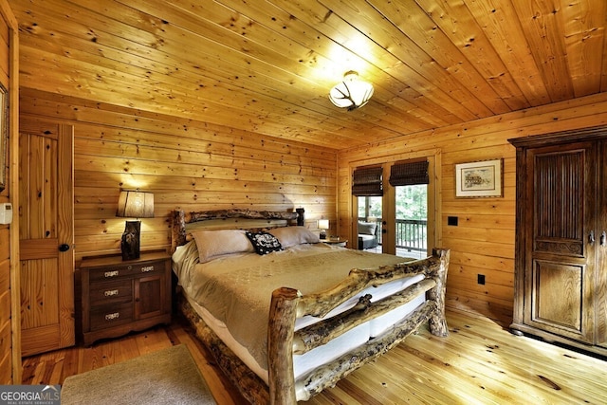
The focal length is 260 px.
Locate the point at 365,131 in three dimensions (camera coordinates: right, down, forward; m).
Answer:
(0.92, -1.05, 3.85)

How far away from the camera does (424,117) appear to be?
325 centimetres

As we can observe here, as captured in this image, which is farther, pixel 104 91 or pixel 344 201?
pixel 344 201

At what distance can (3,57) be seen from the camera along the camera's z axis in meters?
1.41

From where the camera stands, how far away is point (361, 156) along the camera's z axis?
4.69 meters

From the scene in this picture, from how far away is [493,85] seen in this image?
2414 mm

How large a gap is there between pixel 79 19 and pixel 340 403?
115 inches

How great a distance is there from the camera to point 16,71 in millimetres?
1524

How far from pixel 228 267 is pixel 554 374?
282cm

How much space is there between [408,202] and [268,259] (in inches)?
96.3

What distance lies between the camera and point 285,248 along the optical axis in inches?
135

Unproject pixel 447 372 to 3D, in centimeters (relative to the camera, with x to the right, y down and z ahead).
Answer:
(115, 136, 210)

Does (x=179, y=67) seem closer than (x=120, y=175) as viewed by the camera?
Yes

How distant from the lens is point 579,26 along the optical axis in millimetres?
1600

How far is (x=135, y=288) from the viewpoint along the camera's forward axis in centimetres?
265

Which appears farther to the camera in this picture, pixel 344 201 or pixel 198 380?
pixel 344 201

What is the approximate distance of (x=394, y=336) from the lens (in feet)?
7.03

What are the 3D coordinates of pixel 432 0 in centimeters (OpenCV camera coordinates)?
(69, -109, 141)

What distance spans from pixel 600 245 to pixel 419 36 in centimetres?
241

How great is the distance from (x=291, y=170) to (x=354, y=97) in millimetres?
2310

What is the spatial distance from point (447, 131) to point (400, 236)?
1.69 metres

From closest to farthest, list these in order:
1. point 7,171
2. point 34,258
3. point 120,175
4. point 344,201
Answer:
1. point 7,171
2. point 34,258
3. point 120,175
4. point 344,201

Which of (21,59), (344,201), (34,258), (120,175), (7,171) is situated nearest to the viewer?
(7,171)
